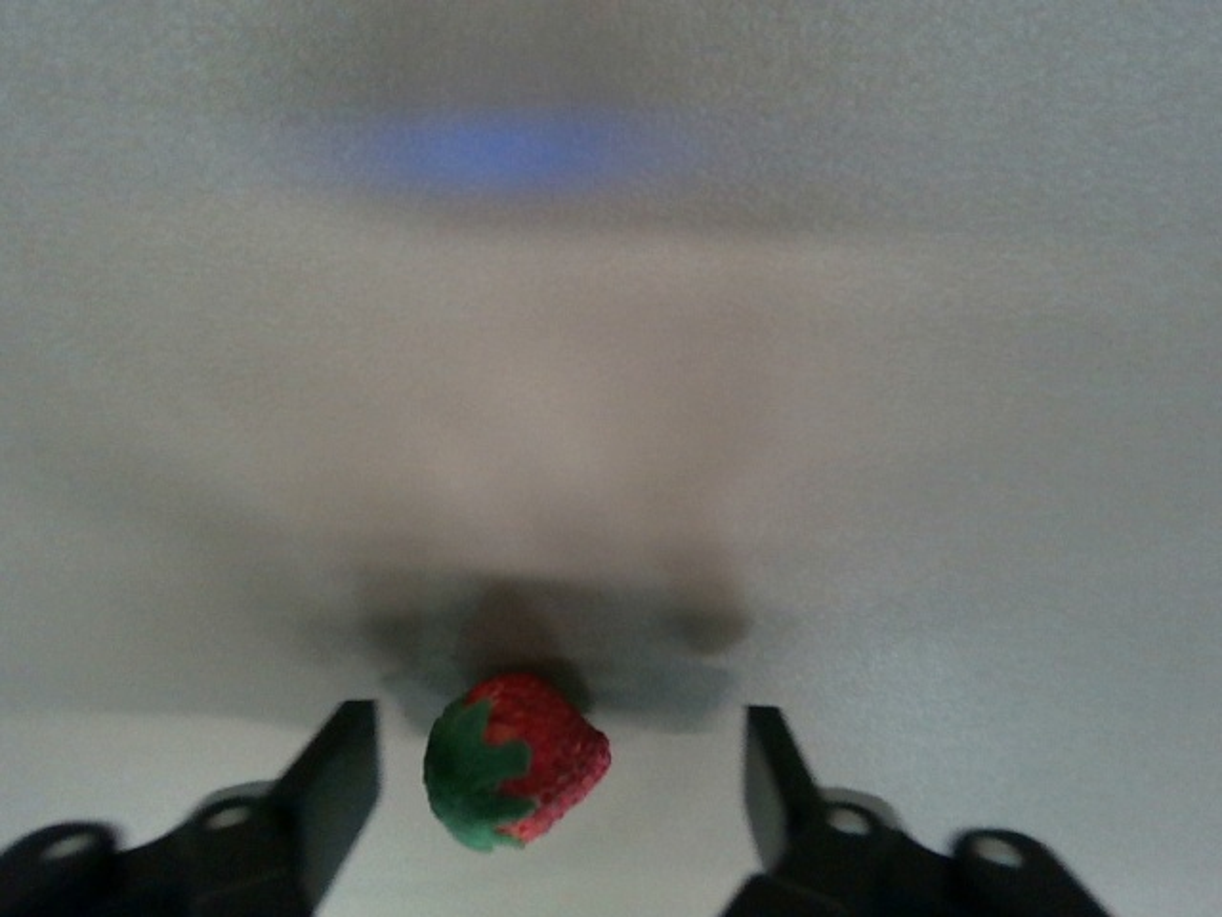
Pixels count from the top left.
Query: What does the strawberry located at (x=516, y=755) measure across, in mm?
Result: 31 millimeters
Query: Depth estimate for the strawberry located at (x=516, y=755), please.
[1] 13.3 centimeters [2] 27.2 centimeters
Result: 1
